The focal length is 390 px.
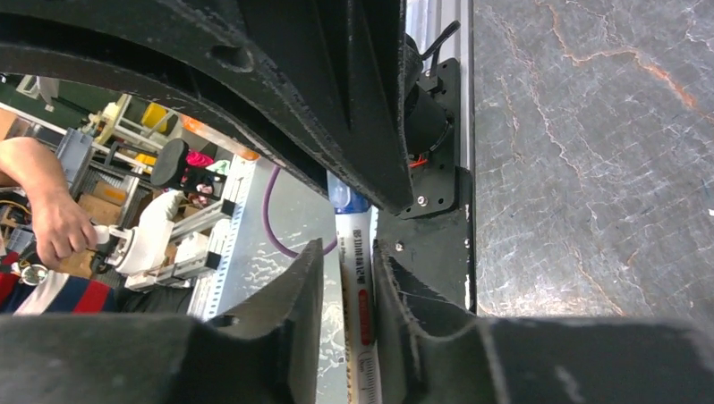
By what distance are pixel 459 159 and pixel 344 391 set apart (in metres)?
0.26

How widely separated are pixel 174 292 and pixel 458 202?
0.70 metres

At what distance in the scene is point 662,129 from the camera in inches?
10.91

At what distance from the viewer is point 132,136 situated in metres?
3.83

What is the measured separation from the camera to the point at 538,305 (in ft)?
0.95

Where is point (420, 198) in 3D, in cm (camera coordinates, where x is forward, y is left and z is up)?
(40.1, -6.5, 0.3)

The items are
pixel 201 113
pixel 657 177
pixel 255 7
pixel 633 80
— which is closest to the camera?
pixel 255 7

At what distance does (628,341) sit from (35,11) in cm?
9.7

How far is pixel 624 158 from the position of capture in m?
0.29

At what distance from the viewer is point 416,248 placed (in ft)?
1.28

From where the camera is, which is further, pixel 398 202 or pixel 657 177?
pixel 657 177

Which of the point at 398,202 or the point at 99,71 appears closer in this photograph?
the point at 99,71

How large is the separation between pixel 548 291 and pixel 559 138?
0.13m

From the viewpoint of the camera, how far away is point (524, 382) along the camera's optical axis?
0.03 m

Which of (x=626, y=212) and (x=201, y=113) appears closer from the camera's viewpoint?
(x=201, y=113)

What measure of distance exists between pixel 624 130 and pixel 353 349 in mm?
285

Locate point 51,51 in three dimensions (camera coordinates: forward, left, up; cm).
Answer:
(8.3, 6.7, 3.3)

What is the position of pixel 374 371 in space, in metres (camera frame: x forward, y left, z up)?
(0.127, -0.006, -0.056)

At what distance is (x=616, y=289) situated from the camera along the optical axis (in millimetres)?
258

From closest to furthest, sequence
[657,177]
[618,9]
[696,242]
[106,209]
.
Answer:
[696,242] → [657,177] → [618,9] → [106,209]

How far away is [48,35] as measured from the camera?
8.2cm

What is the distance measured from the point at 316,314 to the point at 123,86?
0.08 metres

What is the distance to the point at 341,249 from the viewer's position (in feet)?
0.43
